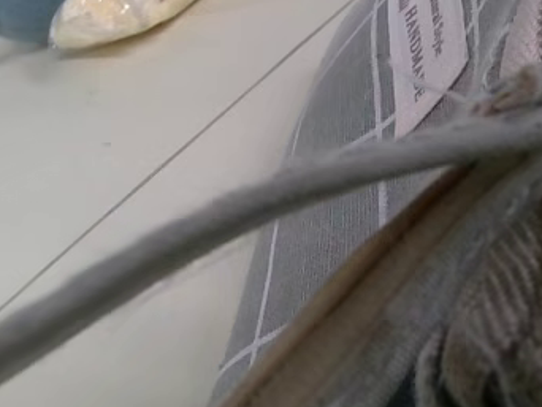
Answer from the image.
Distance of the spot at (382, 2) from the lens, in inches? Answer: About 5.3 inches from the camera.
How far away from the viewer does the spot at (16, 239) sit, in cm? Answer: It's about 24.9 centimetres away.
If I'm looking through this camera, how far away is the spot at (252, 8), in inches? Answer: 13.4 inches.
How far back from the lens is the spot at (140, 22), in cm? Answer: Approximately 35.0 centimetres.
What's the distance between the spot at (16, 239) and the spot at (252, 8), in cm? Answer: Around 17.1 centimetres, point to point.
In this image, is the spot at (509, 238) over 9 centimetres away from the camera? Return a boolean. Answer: false
